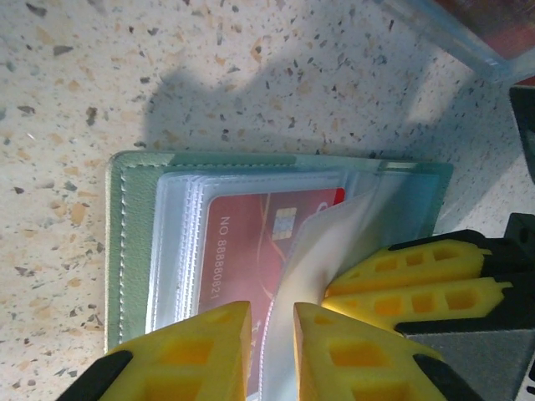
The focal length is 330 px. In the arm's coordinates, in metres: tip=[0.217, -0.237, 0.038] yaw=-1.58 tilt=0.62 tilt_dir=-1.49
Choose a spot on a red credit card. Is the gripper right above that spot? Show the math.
Red credit card: at (252, 229)
Where the gripper would land: (241, 287)
Offset right in the image ~ 0.006 m
Offset up in the image ~ 0.019 m
Image right, in the arm's axes = (cos(yaw), sin(yaw)) = (cos(-1.58), sin(-1.58)) = (-0.009, -1.000)
Image up, in the arm's axes = (-sin(yaw), cos(yaw)) = (1.000, -0.009)
Move = offset right * image right + offset up * image up = 0.006 * (-0.009, -1.000) + 0.019 * (1.000, -0.009) = (0.019, -0.006) m
New position = tip + move = (0.217, -0.237) + (0.019, -0.006) = (0.236, -0.243) m
Distance to move = sqrt(0.019**2 + (-0.006)**2) = 0.01992 m
Lined up (within 0.02 m)? 0.01992 < 0.02, so yes
